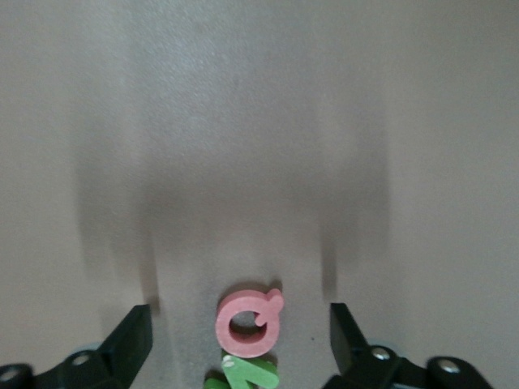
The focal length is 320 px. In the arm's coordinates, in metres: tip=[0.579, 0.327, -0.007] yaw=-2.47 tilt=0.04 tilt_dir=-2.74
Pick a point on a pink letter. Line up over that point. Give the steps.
Pink letter: pixel (247, 323)
Going straight down, the gripper lands at: (240, 309)
Error right in the image ≈ 0.003 m
Error up in the image ≈ -0.006 m
Image right, in the arm's axes = (cos(yaw), sin(yaw)) = (cos(-2.47), sin(-2.47)) = (-0.783, -0.622)
Image up, in the arm's axes = (-sin(yaw), cos(yaw)) = (0.622, -0.783)
Move = error right × image right + error up × image up = 0.003 × (-0.783, -0.622) + (-0.006) × (0.622, -0.783) = (-0.006, 0.003) m
Goal = tip + move = (0.579, 0.327) + (-0.006, 0.003) = (0.573, 0.330) m
Length of the move = √((-0.006)² + 0.003²) = 0.007 m
Lined up before moving (within 0.02 m)? 0.007 < 0.02, so yes
